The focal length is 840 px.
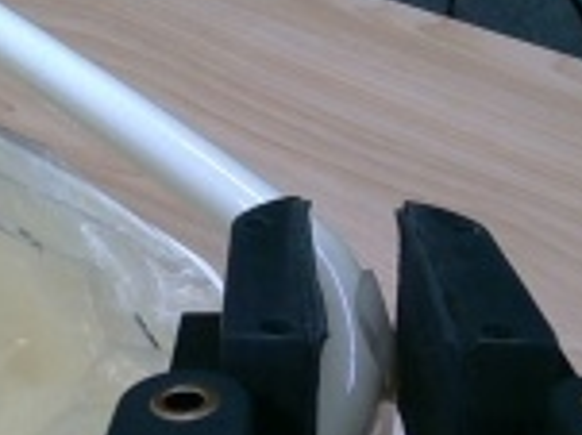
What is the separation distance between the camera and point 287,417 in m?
0.07

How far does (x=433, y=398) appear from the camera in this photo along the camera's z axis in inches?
3.28

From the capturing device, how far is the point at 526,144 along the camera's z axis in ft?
1.27

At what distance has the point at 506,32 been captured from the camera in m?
1.46

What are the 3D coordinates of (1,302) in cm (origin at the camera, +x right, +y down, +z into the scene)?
(-8.1, 2.4, 23.3)

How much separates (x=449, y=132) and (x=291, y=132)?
0.247ft

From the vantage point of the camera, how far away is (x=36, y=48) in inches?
6.62

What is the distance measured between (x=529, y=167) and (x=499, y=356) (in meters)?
0.32

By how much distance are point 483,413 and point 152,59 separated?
41.0 centimetres

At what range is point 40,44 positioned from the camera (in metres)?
0.17

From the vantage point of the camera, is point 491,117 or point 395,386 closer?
point 395,386

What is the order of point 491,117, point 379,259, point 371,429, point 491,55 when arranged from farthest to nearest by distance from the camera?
1. point 491,55
2. point 491,117
3. point 379,259
4. point 371,429

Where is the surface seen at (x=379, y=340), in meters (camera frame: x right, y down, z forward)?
(0.011, 0.016, 0.108)

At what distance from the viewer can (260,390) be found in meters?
0.07

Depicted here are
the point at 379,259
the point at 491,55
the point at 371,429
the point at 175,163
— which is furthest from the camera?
the point at 491,55

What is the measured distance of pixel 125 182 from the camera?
1.300 feet

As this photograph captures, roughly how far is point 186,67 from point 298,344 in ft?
1.29

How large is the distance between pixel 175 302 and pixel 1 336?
3.92 inches

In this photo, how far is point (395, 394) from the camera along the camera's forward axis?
103mm

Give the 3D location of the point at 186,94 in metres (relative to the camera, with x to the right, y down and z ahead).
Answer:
(-0.054, -0.065, 0.438)

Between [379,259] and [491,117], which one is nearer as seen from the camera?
[379,259]

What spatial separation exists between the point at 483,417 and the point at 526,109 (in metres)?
0.35
